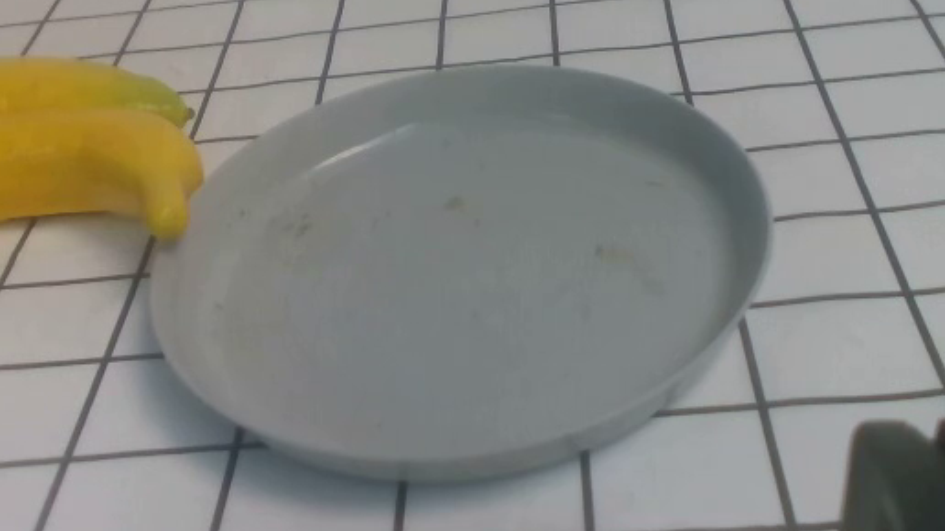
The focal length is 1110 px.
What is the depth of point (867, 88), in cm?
41.1
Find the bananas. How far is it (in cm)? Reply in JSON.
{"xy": [35, 143], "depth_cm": 38.6}
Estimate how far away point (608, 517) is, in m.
0.28
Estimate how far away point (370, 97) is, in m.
0.41
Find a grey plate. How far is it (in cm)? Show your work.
Pixel: (456, 260)
Opposite edges: (152, 319), (772, 230)
Size in pixels = √((772 − 152)² + (319 − 230)²) = 626 px
Physical size ≈ 18.7 cm
Depth = focal length × physical size / size in pixels = 1110 × 18.7 / 626 = 33.2 cm
